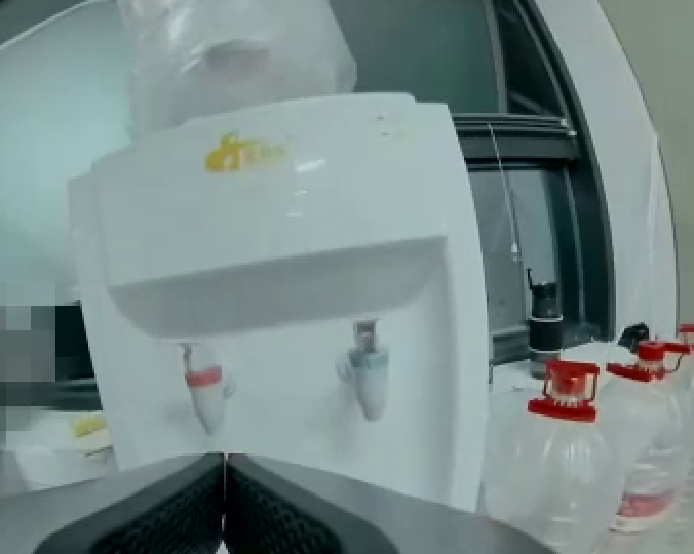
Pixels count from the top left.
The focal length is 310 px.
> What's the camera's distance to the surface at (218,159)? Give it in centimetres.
18.7
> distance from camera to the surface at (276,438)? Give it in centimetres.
22.5
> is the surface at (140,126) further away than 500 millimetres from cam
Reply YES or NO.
NO.
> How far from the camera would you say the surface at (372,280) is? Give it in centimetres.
22.3
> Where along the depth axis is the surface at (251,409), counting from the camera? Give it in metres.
0.222
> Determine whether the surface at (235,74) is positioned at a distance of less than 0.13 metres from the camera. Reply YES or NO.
NO.
